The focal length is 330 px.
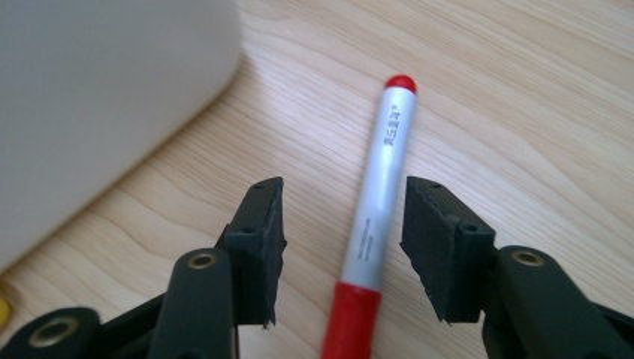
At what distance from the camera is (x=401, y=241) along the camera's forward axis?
0.413 feet

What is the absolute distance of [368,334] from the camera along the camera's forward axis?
11.8cm

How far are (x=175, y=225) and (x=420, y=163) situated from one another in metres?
0.107

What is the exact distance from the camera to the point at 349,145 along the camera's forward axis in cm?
14.4

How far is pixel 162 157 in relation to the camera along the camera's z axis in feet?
0.468

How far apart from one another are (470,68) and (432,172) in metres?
0.057

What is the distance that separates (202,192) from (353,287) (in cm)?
7.3

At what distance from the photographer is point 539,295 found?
0.055 metres

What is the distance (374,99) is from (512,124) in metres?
0.063

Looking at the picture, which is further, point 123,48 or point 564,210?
point 564,210

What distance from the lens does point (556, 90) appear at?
0.493 feet

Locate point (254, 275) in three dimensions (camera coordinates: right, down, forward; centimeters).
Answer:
(-1.4, 2.1, 7.2)

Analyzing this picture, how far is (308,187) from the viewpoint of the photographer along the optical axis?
13.8cm

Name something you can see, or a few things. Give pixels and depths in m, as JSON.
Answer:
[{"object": "table", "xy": [524, 90], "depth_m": 0.150}, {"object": "bin", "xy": [97, 97], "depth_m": 0.096}, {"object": "red marker", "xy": [379, 210], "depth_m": 0.128}]

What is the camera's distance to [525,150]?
0.142 m

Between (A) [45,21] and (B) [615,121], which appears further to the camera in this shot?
(B) [615,121]

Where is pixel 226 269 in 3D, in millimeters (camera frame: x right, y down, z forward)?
(-18, 18, 63)

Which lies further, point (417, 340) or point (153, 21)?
point (417, 340)
